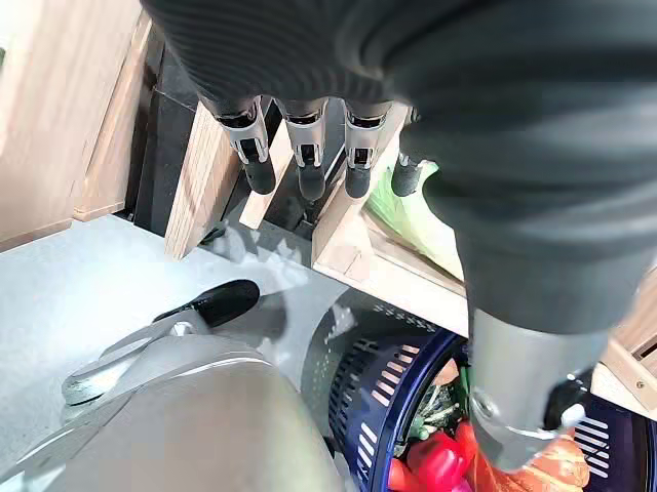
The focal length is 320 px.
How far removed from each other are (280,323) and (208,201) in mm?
455

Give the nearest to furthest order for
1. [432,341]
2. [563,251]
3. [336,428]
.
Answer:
[563,251]
[432,341]
[336,428]

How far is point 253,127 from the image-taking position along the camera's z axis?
0.404ft

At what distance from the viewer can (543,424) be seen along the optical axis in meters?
0.067

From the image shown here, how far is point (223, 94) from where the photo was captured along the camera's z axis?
0.275 ft

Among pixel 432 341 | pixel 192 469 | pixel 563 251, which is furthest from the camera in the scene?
pixel 432 341

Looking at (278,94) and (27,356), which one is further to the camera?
(27,356)

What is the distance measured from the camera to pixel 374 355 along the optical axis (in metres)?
0.535

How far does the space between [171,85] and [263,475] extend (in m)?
0.288

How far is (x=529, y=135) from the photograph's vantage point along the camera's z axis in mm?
41

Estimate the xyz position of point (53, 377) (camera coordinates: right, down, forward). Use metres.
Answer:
(-0.492, 0.197, 0.566)

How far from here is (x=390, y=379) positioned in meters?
0.443

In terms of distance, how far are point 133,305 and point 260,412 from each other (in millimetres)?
560

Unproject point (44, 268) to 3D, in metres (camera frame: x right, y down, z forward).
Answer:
(-0.509, 0.005, 0.567)

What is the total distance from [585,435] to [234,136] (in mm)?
709

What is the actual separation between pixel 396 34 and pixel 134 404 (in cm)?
20.2

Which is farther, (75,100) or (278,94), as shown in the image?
(75,100)

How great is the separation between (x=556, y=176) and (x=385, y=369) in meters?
0.462

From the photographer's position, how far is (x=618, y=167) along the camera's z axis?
39 mm

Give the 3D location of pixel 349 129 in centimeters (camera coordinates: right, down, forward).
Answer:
(0.6, -5.7, 13.6)

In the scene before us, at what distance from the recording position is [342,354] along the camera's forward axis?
72.2 centimetres

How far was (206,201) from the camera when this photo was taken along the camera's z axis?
10.06 inches

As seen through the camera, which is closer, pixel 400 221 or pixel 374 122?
pixel 374 122
